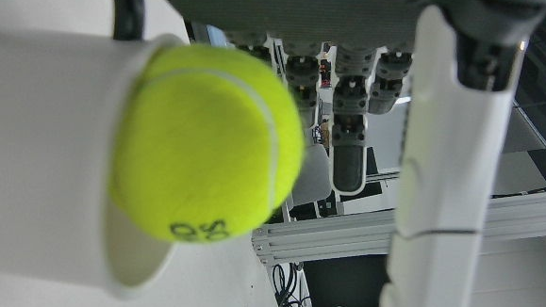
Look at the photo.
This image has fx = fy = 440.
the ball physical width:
57 millimeters
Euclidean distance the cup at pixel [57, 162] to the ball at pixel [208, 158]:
43 millimeters
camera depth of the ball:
124 millimeters
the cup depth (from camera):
123 millimeters
